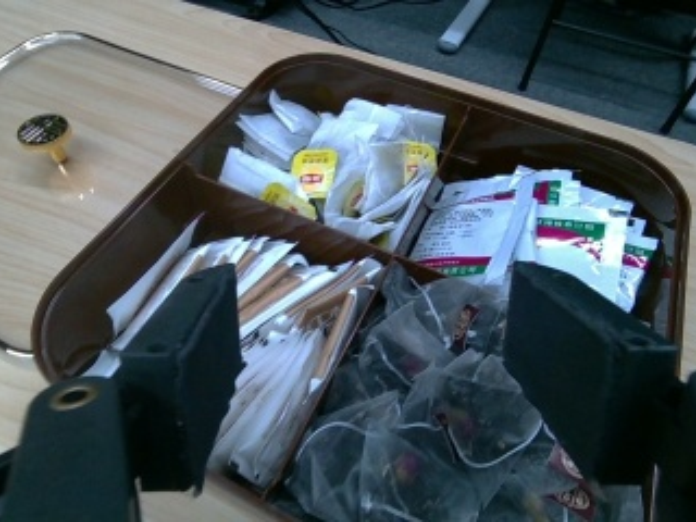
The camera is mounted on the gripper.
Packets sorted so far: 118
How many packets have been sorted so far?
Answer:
So far, 118 packets have been sorted.
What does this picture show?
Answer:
A brown tray with four compartments of tea bags and small packets sits on a wooden table, with black gripper jaws in front of it.
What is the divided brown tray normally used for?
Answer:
Keeping small items sorted
By what amount is the brown box at 79,290 deeper than the surface at 188,407?
Answer:
The depth of the brown box at 79,290 exceeds that of the surface at 188,407 by 5.5 in.
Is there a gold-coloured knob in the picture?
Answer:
Yes, on the left
